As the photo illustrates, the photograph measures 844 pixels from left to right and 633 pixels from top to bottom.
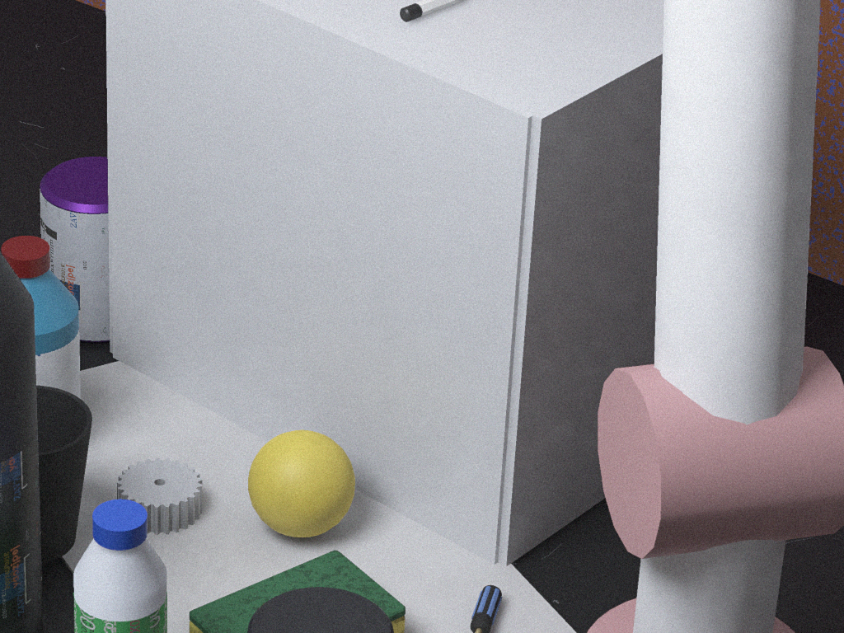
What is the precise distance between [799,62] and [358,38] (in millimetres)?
320

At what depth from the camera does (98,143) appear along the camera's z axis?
2231 mm

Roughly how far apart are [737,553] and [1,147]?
2.773ft

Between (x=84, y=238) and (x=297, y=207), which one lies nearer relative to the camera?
(x=297, y=207)

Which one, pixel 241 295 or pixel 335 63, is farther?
pixel 241 295

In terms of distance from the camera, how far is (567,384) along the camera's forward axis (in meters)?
1.77

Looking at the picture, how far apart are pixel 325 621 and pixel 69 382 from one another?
1.163 feet

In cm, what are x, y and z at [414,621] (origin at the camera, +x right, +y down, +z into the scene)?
(-0.4, 18.4, 174.5)

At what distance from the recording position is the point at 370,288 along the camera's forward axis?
5.820 feet

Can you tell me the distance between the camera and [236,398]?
190.2 centimetres

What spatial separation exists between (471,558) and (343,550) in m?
0.08

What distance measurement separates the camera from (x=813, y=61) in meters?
1.50

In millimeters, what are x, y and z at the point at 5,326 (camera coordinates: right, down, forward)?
(-224, 6, 1565)

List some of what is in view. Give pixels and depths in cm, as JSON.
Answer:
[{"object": "gear", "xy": [163, 493], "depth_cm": 180.8}, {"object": "bottle", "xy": [120, 575], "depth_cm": 159.7}]

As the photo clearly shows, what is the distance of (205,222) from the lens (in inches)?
72.98

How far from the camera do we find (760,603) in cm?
161.2

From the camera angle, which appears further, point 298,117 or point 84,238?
point 84,238

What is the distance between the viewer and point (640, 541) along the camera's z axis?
1.58 meters
